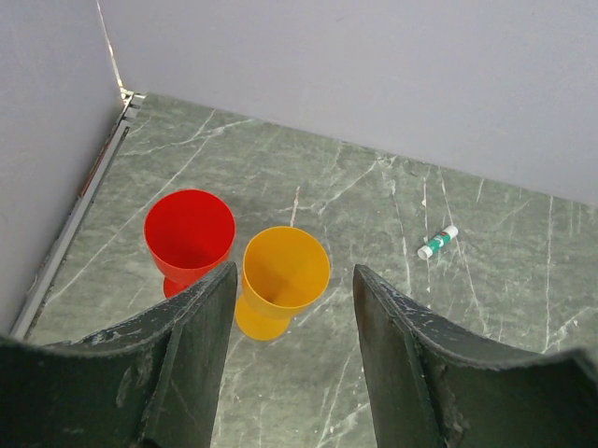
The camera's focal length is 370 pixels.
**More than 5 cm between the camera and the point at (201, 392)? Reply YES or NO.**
YES.

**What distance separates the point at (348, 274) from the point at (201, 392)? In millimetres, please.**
Around 445 mm.

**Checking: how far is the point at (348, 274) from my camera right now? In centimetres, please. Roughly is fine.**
Around 54 cm.

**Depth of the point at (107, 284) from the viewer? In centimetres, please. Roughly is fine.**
Around 46 cm.

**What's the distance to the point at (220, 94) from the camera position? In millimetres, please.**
Around 600 mm.

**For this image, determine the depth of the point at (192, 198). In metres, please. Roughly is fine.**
Around 0.36 m.

